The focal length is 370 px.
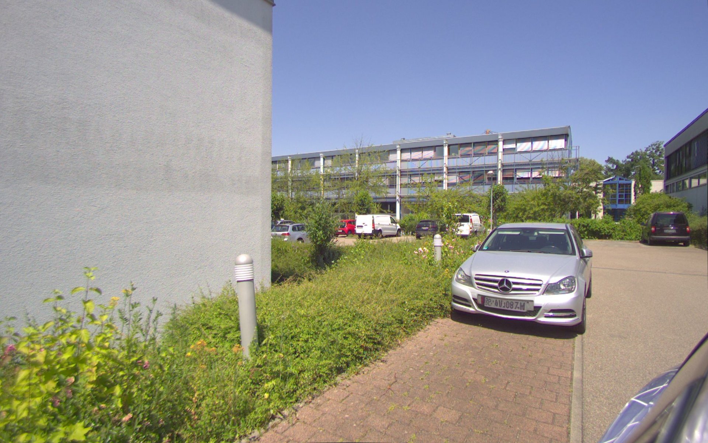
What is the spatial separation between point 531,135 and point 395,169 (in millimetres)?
15481

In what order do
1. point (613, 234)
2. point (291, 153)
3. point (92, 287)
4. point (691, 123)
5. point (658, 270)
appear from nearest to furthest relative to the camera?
point (92, 287) < point (658, 270) < point (613, 234) < point (691, 123) < point (291, 153)

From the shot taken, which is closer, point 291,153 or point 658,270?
point 658,270

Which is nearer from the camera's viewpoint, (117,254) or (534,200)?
(117,254)

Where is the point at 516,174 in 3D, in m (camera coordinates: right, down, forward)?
(17.50, -4.37, 38.41)

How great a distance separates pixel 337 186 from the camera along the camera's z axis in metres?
41.3

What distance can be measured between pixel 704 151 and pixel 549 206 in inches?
563

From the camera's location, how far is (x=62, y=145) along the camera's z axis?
17.7 feet

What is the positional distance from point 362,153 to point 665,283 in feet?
110

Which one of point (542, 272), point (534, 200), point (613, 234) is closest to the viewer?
point (542, 272)

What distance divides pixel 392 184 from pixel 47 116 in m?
42.4

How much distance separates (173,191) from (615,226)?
27.6 metres

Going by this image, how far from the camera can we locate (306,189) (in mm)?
53789

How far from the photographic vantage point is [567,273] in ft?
15.4

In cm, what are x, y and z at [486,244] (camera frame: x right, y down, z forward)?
(243, 46, 648)

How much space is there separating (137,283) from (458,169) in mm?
39208

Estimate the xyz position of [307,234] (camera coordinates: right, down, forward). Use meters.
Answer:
(-1.74, 0.70, 15.22)

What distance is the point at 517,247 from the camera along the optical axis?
594 centimetres

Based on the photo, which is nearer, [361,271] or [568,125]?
[361,271]

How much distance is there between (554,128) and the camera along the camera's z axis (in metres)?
36.3

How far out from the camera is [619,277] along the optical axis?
9.43 metres

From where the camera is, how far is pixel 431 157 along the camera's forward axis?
43367 millimetres

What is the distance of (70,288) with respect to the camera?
18.1ft
